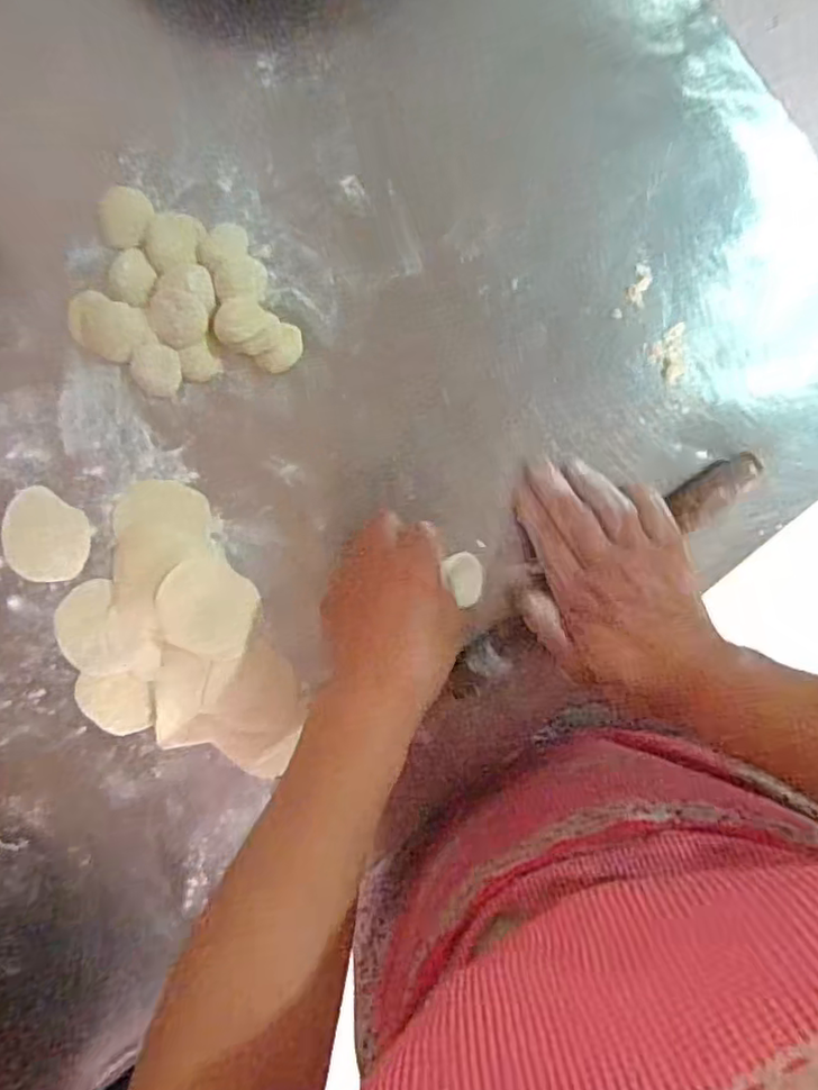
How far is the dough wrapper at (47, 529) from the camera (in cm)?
46.4
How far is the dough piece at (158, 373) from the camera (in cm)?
45.2
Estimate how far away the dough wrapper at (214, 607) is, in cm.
46.9
